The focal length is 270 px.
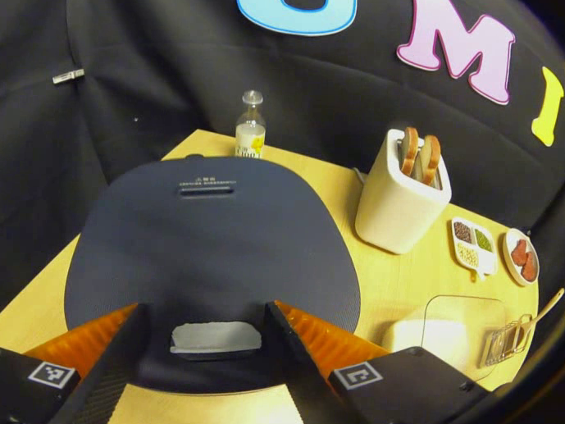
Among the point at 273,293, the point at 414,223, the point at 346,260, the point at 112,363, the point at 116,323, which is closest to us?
the point at 112,363

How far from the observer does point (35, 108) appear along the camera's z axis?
1.433 feet

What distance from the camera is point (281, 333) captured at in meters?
0.126

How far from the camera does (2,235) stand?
0.448 metres

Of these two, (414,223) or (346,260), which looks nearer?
(346,260)

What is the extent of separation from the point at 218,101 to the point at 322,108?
27.5 centimetres

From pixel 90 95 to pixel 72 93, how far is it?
0.064m

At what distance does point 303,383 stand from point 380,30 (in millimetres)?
685

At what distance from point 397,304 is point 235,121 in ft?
2.035

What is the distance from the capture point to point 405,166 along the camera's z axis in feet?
1.321

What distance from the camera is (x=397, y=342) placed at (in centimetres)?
31.5

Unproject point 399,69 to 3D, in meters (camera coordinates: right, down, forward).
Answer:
(0.315, -0.365, 0.498)

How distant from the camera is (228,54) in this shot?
20.98 inches

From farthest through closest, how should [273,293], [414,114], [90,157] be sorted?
[90,157]
[414,114]
[273,293]

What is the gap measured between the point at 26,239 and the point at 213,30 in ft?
3.067

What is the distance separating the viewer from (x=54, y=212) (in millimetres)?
643

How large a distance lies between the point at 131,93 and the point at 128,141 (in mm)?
195

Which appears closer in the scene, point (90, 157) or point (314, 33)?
point (314, 33)

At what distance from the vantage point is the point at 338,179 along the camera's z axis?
618mm

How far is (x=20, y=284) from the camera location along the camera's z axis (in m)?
0.545

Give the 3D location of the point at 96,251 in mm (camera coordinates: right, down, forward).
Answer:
(-133, 36, 155)

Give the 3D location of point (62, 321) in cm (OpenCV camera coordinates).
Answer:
(-30.7, 20.1, 25.6)

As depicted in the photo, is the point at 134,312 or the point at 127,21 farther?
the point at 127,21
